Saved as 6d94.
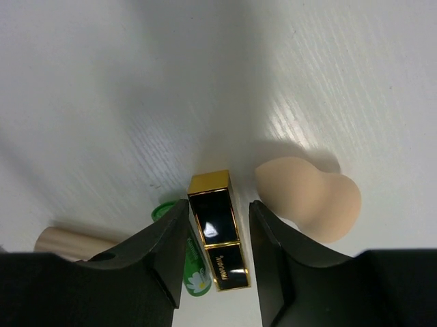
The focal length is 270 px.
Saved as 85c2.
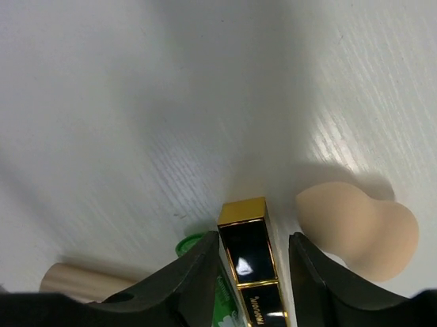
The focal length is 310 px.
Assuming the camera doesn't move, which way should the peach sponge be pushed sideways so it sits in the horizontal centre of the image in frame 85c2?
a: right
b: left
b: left
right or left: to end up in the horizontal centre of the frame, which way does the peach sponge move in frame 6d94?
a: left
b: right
a: left
